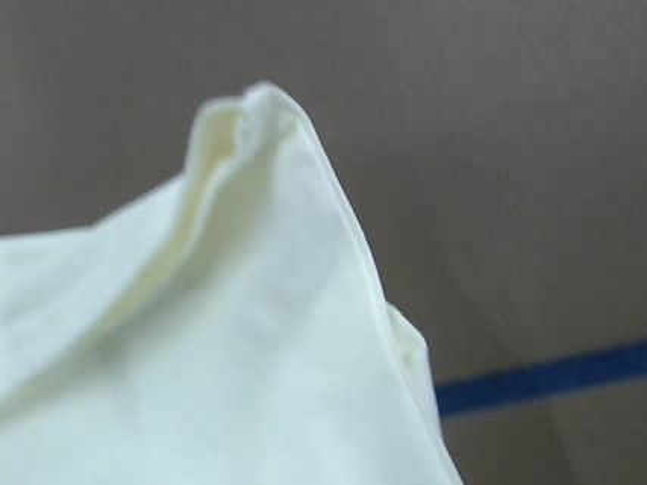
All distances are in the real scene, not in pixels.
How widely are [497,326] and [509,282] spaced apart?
0.013m

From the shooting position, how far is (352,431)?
0.669 feet

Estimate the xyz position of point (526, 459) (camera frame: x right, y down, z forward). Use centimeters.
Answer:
(5.8, 6.2, 20.8)

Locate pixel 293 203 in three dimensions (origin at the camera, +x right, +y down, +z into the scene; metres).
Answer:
(-0.010, -0.012, 0.218)

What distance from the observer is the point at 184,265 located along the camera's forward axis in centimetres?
22.5

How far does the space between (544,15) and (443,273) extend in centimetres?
8.4

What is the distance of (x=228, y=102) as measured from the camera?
9.15 inches

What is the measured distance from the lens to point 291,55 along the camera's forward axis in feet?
0.762

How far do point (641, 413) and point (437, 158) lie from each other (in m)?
0.091

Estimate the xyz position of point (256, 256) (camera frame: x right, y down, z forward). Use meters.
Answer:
(-0.021, 0.005, 0.221)

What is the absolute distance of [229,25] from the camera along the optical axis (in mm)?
238

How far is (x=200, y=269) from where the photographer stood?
224mm

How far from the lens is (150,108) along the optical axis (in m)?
0.242

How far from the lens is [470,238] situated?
0.216 metres

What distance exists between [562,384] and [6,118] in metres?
0.212

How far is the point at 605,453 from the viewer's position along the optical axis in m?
0.204

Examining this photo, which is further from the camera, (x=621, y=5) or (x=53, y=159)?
(x=53, y=159)

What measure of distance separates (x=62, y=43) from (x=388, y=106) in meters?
0.125

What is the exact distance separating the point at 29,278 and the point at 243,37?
111 mm

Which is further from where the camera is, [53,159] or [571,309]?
[53,159]
